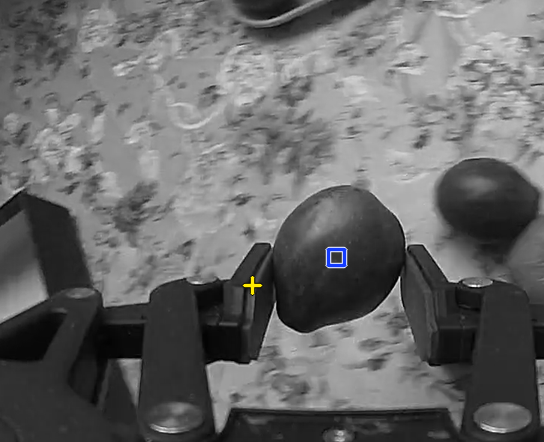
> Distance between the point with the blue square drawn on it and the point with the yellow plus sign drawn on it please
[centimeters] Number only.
2
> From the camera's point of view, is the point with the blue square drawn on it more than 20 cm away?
no
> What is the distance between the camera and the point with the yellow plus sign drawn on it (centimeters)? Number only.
11
